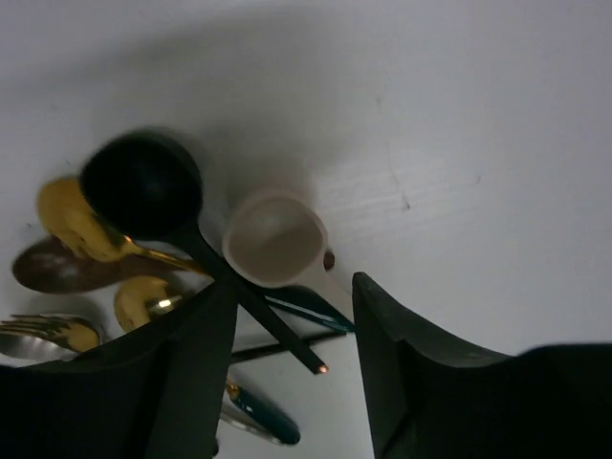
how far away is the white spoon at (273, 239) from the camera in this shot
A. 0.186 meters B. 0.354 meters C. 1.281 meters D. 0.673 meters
A
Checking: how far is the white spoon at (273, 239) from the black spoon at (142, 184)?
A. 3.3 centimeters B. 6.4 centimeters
B
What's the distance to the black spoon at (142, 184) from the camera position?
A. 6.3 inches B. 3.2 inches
A
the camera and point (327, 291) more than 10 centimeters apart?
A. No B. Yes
B
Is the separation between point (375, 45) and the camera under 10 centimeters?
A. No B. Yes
A
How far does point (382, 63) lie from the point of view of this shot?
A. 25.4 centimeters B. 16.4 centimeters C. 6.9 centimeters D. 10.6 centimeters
B
